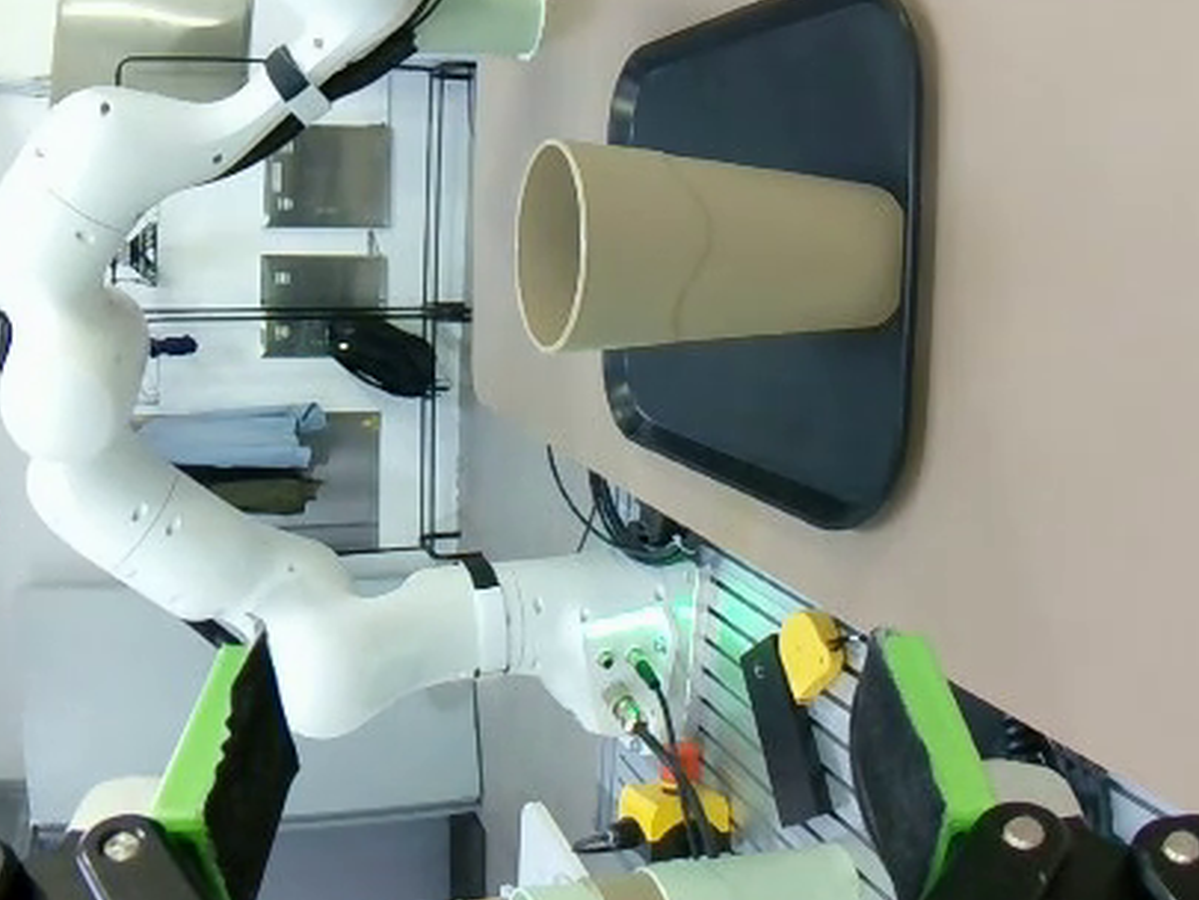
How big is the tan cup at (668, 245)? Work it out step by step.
True size ≈ 16.8 cm
Edge pixels: (516, 245), (901, 245)
Size in pixels = 901 - 516 = 385 px
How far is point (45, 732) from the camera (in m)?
3.798
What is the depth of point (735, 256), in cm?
41.6
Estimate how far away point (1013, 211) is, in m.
0.390
